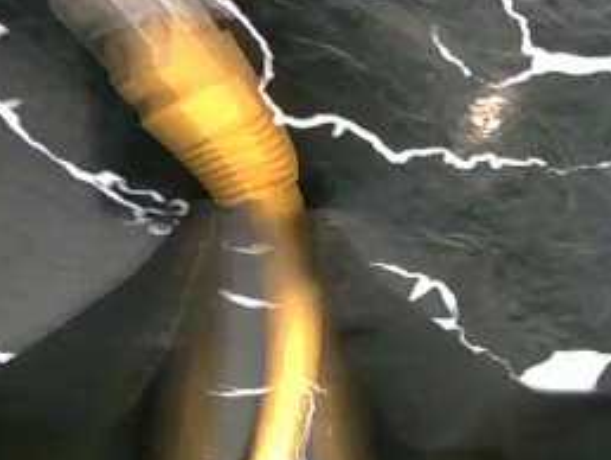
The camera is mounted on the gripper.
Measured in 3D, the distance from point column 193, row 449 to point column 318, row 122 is 0.06 m.
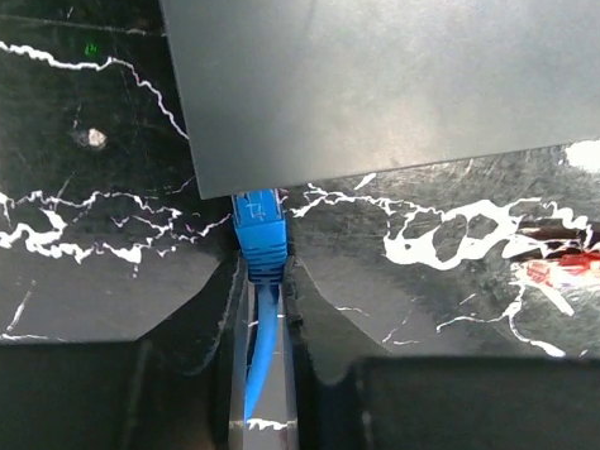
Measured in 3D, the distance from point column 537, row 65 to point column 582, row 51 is 0.01 m.
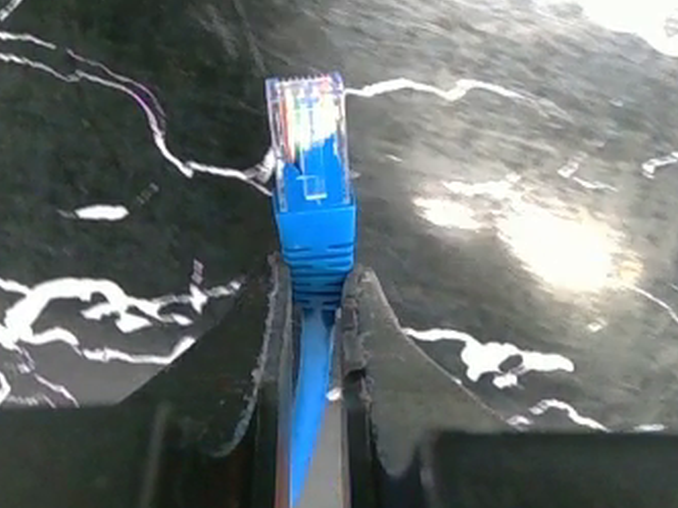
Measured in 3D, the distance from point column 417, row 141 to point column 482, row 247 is 0.03 m.
